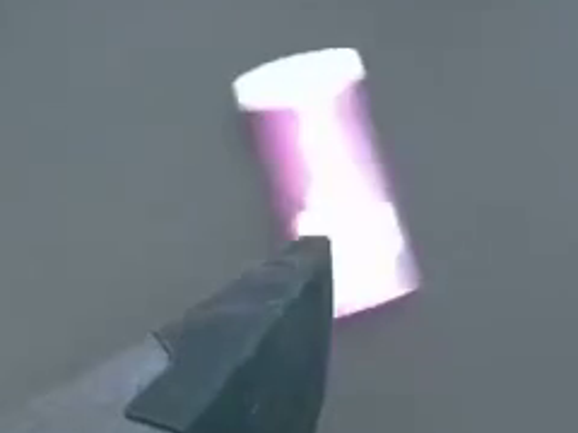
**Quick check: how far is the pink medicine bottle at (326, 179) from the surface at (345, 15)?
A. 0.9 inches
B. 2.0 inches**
B

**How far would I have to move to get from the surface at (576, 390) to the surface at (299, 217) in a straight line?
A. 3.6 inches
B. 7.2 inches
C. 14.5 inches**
A

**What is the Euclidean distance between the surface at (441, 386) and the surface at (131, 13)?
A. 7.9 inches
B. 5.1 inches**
B

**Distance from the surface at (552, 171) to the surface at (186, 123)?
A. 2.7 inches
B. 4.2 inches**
B

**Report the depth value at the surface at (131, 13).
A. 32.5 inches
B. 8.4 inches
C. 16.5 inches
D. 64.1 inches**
B

